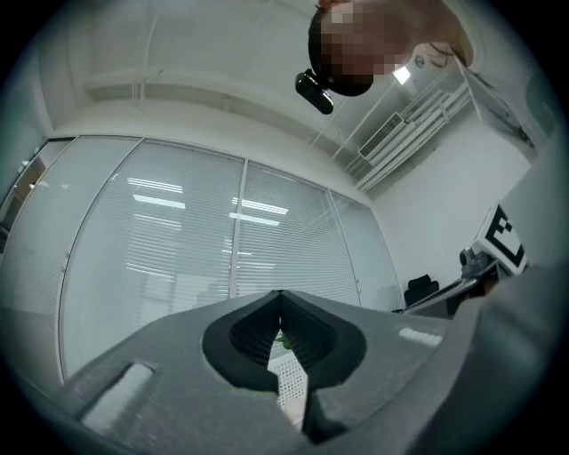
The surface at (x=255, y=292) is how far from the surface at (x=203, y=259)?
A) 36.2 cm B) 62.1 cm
A
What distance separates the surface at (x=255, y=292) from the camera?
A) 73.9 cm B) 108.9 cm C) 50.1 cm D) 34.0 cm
A
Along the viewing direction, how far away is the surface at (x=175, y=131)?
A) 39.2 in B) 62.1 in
A
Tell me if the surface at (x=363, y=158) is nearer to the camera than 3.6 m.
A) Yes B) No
A
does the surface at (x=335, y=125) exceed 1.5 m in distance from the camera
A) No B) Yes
B
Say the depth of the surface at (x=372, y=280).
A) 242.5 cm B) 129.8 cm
B
